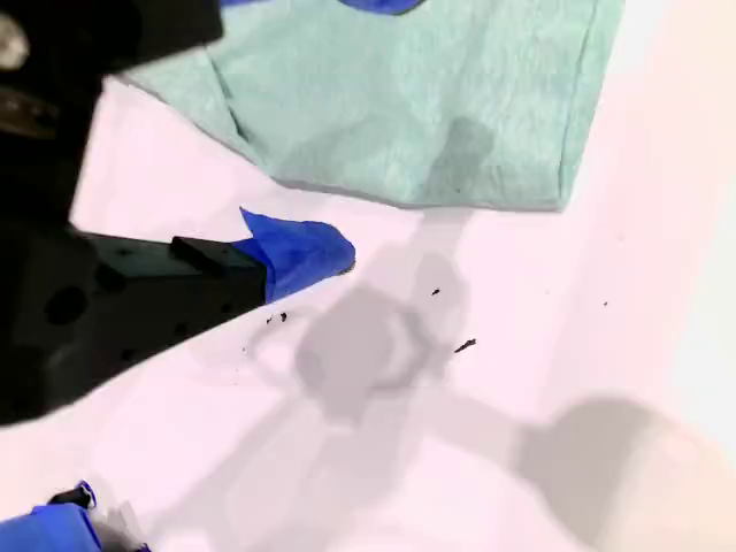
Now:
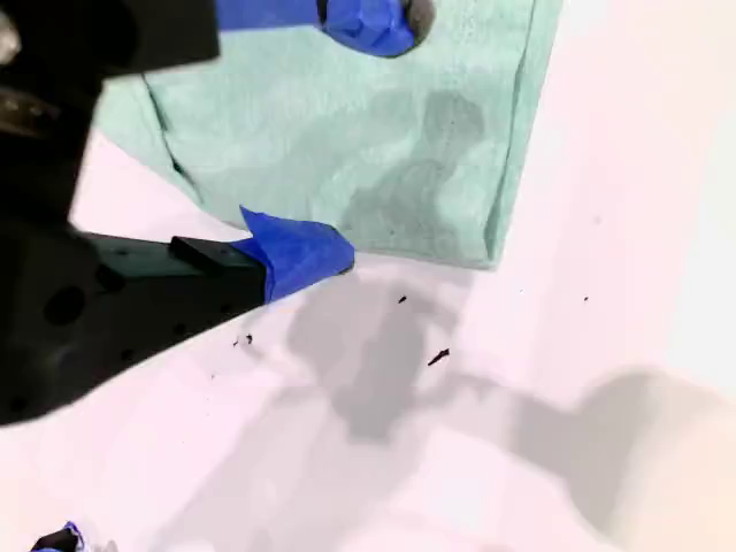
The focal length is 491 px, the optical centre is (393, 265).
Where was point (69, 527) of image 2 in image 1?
[82, 486]
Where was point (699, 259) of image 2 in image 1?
[718, 263]
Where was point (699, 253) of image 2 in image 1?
[719, 258]
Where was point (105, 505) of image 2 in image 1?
[117, 463]
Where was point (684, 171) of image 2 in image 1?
[713, 186]
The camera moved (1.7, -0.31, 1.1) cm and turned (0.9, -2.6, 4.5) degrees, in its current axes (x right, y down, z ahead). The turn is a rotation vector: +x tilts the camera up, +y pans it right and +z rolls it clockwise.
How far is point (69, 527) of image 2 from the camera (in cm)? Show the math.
Same point in image 1: (82, 486)
Lens distortion: too large to triangulate
Depth by eye ≈ 19.7 cm
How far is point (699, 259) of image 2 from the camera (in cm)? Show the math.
Same point in image 1: (718, 263)
Lens distortion: too large to triangulate
Depth by eye ≈ 9.3 cm
